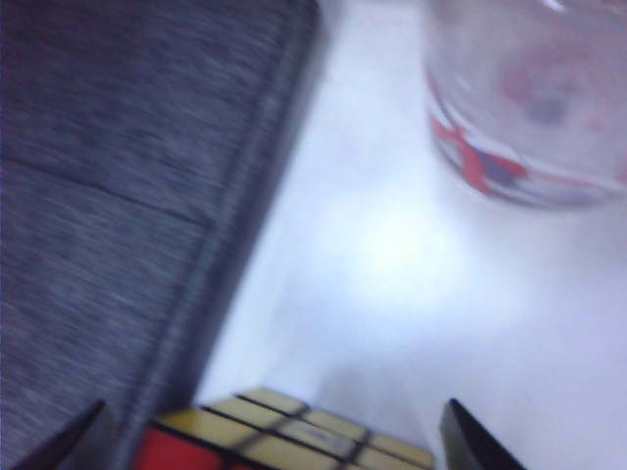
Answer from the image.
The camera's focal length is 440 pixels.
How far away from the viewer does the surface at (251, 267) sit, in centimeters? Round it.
That's 15 cm.

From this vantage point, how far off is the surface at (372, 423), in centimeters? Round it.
Roughly 13 cm.

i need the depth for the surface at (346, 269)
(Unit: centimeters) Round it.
Estimated at 14 cm.

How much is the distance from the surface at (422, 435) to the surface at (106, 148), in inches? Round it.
My estimate is 5 in.

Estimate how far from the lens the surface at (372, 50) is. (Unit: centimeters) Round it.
Looks like 16 cm.

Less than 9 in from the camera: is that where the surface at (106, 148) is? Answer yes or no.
Yes

